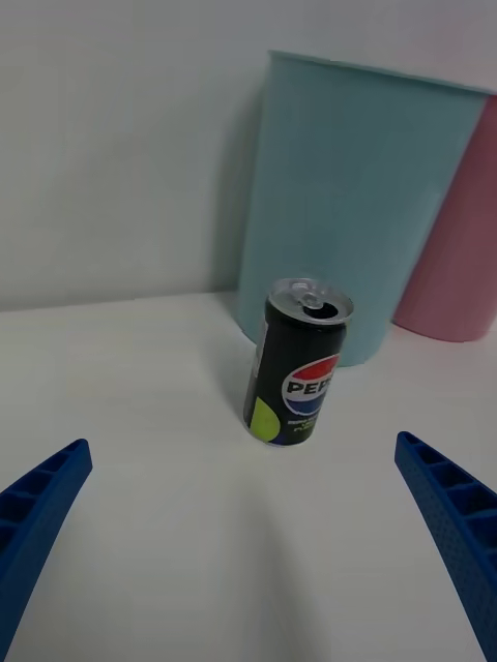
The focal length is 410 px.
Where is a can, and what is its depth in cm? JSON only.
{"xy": [295, 362], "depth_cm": 23.0}
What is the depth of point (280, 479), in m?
0.245
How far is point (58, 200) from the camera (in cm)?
33.3
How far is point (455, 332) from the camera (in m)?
0.420
